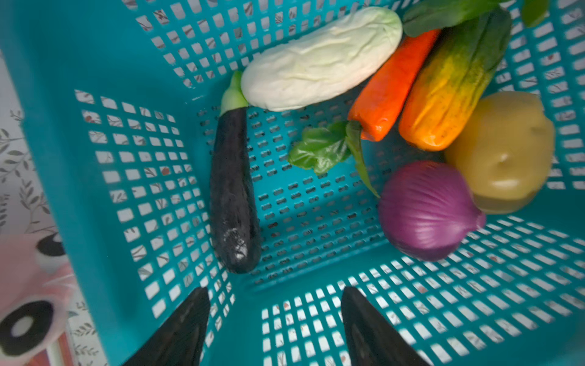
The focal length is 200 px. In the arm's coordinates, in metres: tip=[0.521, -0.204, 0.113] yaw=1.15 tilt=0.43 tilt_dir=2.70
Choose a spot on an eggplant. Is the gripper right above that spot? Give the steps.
Eggplant: at (232, 190)
Spot straight below the gripper: (272, 232)
Gap right in the image ≈ -0.032 m
Gap up in the image ≈ 0.042 m
Image right, in the arm's axes = (cos(yaw), sin(yaw)) = (cos(1.15), sin(1.15)) = (0.408, 0.913)
Image up, in the arm's axes = (-sin(yaw), cos(yaw)) = (-0.913, 0.408)
Move = gap right * image right + gap up * image up = -0.032 * (0.408, 0.913) + 0.042 * (-0.913, 0.408) = (-0.051, -0.012) m
Target = tip + move = (0.521, -0.204) + (-0.051, -0.012) = (0.470, -0.216) m
Length of the move = sqrt((-0.051)^2 + (-0.012)^2) = 0.052 m
Lined up (within 0.02 m)? 0.052 >= 0.02, so no
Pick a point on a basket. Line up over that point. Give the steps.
Basket: at (95, 63)
Spot straight below the gripper: (272, 232)
Gap right in the image ≈ -0.101 m
Gap up in the image ≈ 0.113 m
Image right, in the arm's axes = (cos(yaw), sin(yaw)) = (cos(1.15), sin(1.15)) = (0.408, 0.913)
Image up, in the arm's axes = (-sin(yaw), cos(yaw)) = (-0.913, 0.408)
Move = gap right * image right + gap up * image up = -0.101 * (0.408, 0.913) + 0.113 * (-0.913, 0.408) = (-0.144, -0.046) m
Target = tip + move = (0.521, -0.204) + (-0.144, -0.046) = (0.377, -0.250) m
Length of the move = sqrt((-0.144)^2 + (-0.046)^2) = 0.151 m
Already lined up (within 0.02 m)? 0.151 >= 0.02, so no
